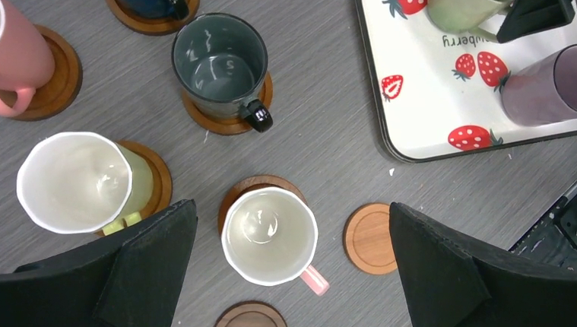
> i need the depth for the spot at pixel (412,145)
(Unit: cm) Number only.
43.4
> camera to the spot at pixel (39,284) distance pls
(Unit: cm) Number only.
5.9
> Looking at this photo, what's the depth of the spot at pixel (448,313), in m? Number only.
0.089
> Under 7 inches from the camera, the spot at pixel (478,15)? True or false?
False
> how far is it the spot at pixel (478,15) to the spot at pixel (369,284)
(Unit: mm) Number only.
372
